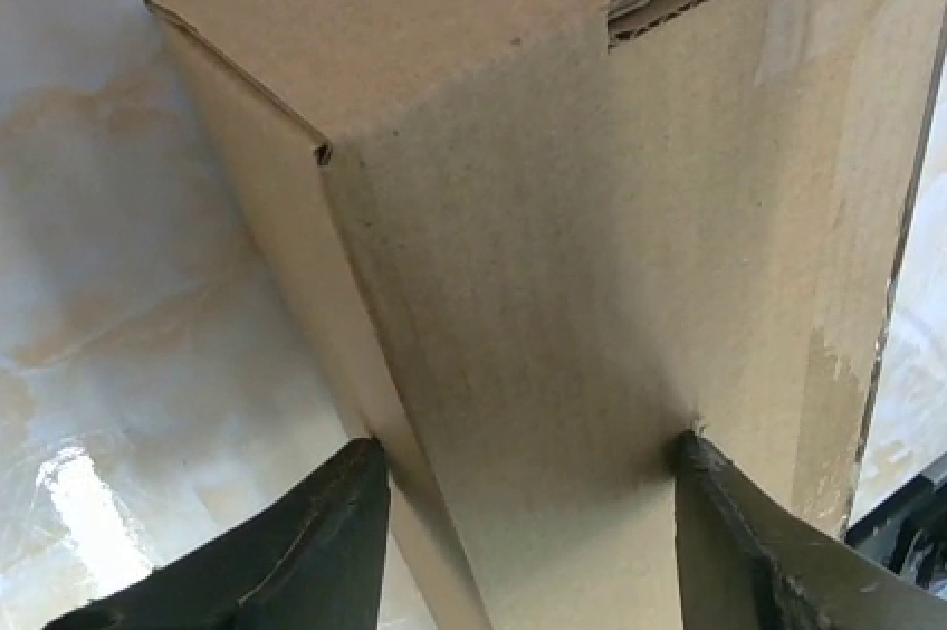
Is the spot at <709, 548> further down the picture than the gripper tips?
Yes.

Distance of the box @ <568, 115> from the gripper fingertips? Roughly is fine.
The box @ <568, 115> is 7cm away.

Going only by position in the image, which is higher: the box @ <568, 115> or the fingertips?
In the image, the box @ <568, 115> appears higher than the fingertips.

